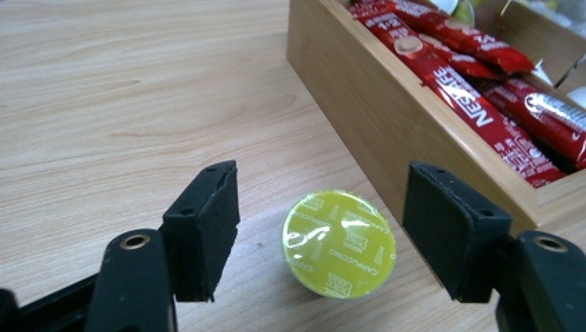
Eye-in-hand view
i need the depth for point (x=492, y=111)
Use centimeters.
The depth is 14.0 cm.
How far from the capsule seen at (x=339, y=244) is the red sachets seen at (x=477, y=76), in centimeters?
Roughly 11.2 cm.
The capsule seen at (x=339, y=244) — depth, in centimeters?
Depth: 13.6 cm.
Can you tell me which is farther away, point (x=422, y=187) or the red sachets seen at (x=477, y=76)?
The red sachets seen at (x=477, y=76) lies farther out.
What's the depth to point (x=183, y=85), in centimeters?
Maybe 24.9 cm.
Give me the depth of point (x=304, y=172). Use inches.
Close to 8.1 in.
